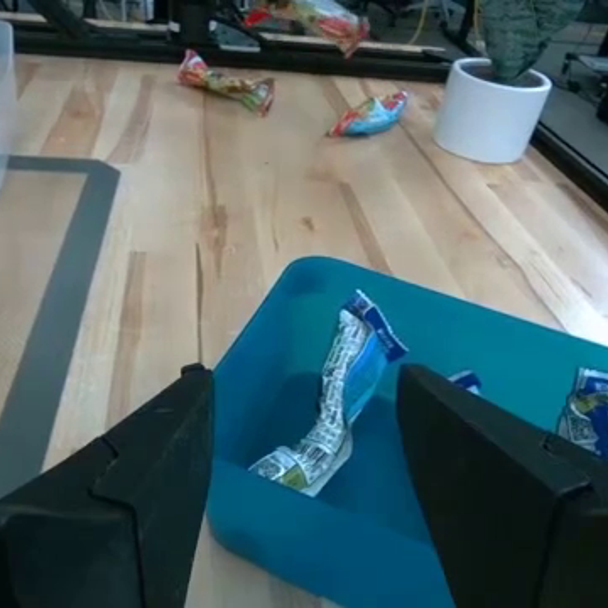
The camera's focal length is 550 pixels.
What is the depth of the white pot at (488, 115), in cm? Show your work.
Actual size ≈ 8.9 cm
Edges: (444, 99), (535, 124)
Size in pixels = sqrt((535 - 444)^2 + (124 - 99)^2) = 94 px
Depth = focal length * actual size / size in pixels = 550 * 8.9 / 94 = 52.1 cm
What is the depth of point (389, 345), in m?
0.25
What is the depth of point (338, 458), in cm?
21.9
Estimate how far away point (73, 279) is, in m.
0.34
